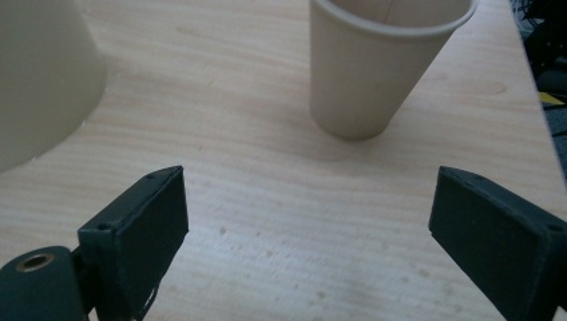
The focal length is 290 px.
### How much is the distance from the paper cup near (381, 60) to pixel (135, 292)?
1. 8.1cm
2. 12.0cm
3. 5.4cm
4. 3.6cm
2

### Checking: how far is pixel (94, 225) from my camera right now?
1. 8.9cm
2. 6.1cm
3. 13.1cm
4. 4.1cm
2

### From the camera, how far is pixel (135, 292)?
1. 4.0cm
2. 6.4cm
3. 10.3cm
2

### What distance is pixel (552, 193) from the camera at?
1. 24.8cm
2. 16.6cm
2

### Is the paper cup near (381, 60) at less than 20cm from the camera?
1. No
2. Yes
2

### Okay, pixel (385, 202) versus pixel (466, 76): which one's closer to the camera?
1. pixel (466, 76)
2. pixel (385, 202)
2

